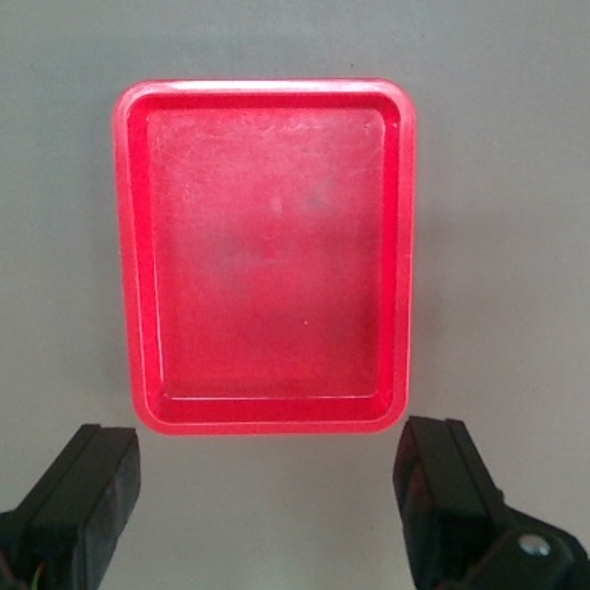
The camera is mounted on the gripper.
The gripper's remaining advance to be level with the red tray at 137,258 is 0.384 m.
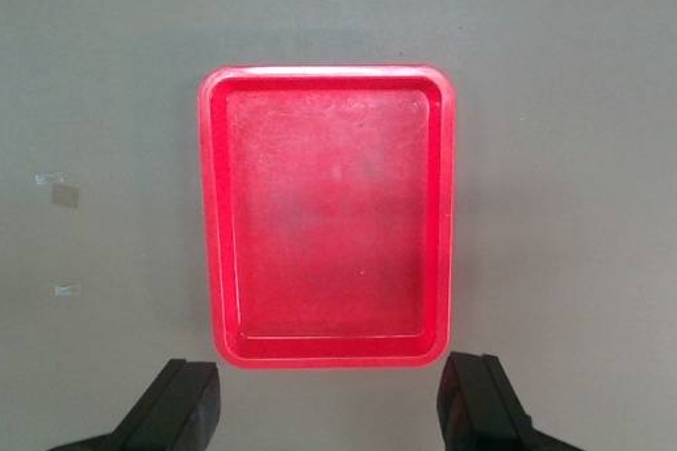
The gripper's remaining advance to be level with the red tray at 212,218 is 0.389 m.
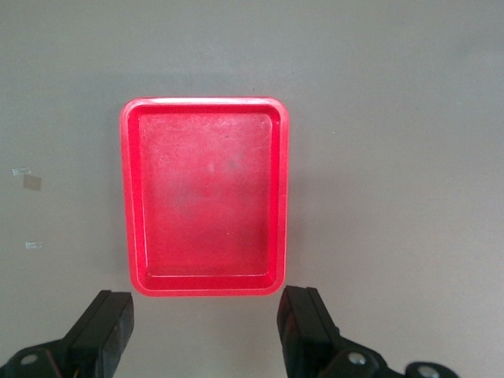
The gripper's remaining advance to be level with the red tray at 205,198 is 0.410 m.
